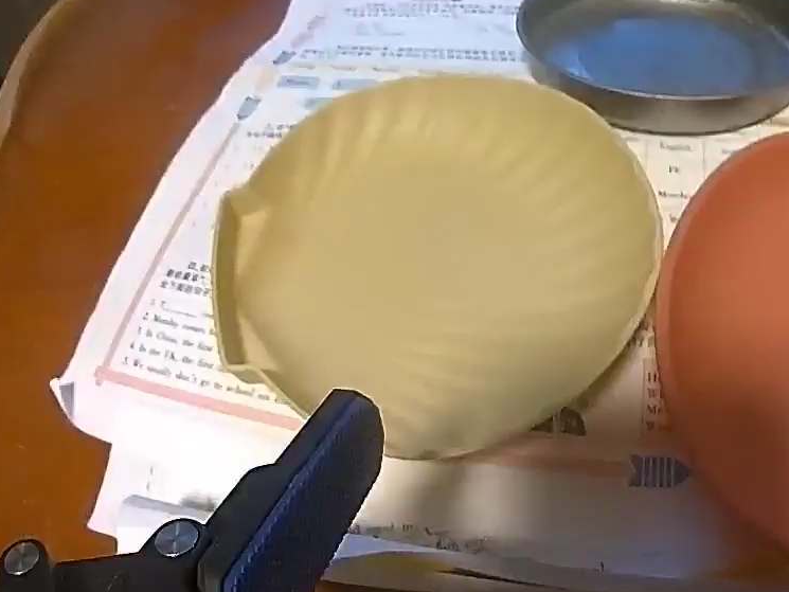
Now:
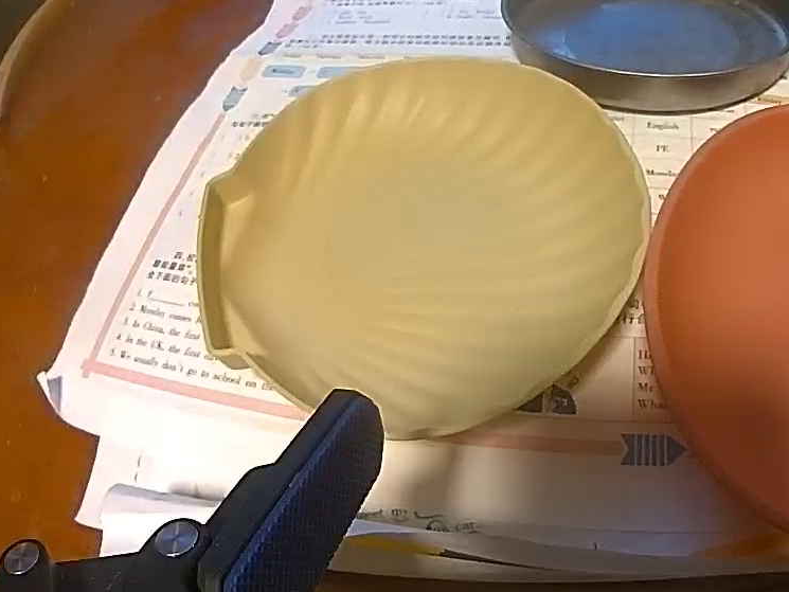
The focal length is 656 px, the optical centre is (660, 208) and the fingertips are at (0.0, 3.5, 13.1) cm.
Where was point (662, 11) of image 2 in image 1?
[676, 29]
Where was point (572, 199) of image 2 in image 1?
[585, 220]
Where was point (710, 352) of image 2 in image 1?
[717, 375]
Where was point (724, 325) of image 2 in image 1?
[732, 349]
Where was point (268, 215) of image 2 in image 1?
[283, 230]
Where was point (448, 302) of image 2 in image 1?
[460, 321]
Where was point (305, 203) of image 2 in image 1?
[320, 218]
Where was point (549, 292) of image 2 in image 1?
[560, 314]
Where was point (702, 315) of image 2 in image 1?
[711, 338]
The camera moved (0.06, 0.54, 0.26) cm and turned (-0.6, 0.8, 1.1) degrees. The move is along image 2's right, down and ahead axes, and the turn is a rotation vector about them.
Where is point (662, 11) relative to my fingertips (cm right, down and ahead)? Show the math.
Match in image 1: (676, 29)
Lens distortion: too large to triangulate
Estimated depth ≈ 31.6 cm
Right of the camera ≈ 0.1 cm
Down from the camera ≈ -9.8 cm
Offset = (right, down, depth) − fingertips = (0.1, -9.8, 31.6) − (0.0, 3.5, 13.1) = (0.1, -13.3, 18.5) cm
Is that point where the fingertips would close? no
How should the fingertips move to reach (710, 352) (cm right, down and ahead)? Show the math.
Match in image 1: (717, 375)
Lens distortion: too large to triangulate
Estimated depth ≈ 17.2 cm
Right of the camera = (x − centre x) × depth ÷ focal length = (710 − 660) × 17.2 ÷ 656 = 1.3 cm
Down from the camera = (y − centre y) × depth ÷ focal length = (352 − 208) × 17.2 ÷ 656 = 3.8 cm
Offset = (right, down, depth) − fingertips = (1.3, 3.8, 17.2) − (0.0, 3.5, 13.1) = (1.3, 0.3, 4.1) cm
Is that point where the fingertips would close? no
